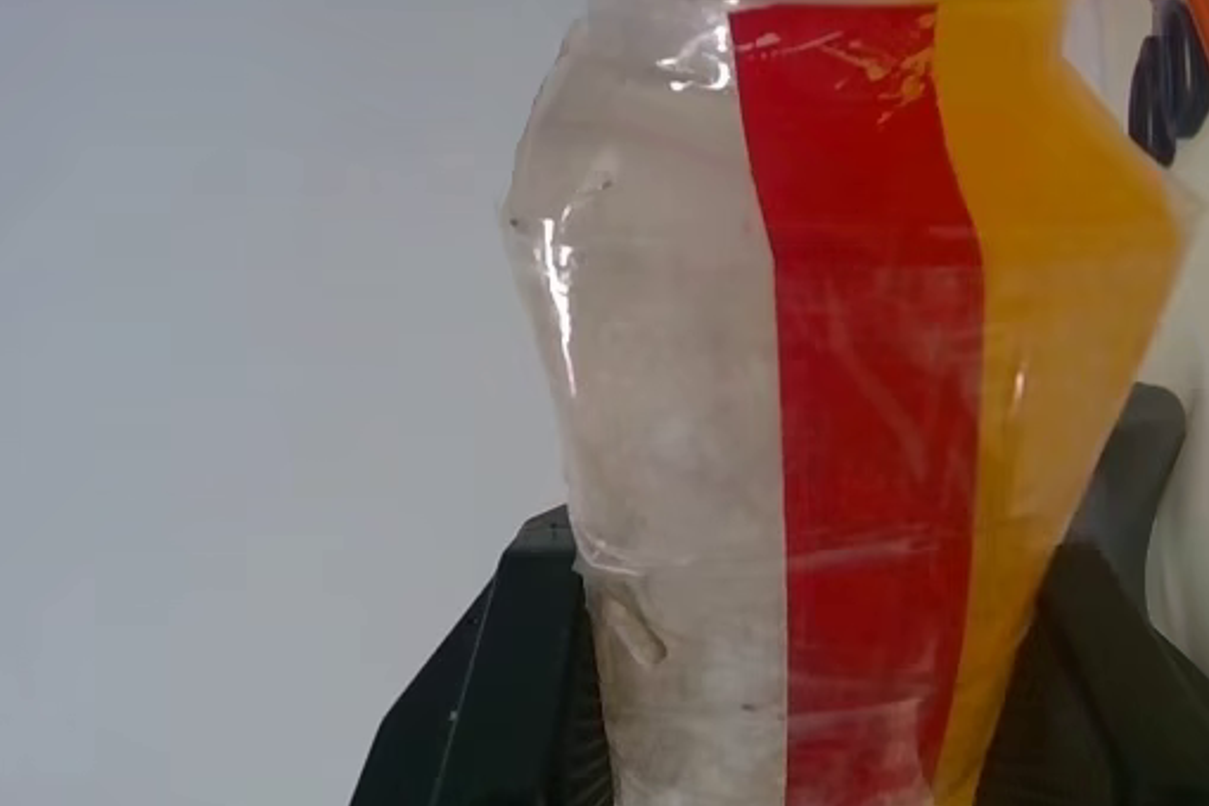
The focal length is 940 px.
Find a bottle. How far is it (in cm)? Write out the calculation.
Position in the image: (766, 465)
Endpoints: (563, 436), (1103, 436)
Span in the image = 1103 - 563 = 540 px
Actual span ≈ 3.9 cm
Distance = focal length × actual span / span in the image = 940 × 3.9 / 540 = 6.8 cm
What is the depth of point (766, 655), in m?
0.069
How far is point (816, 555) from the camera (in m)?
0.065
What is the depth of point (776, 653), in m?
0.069
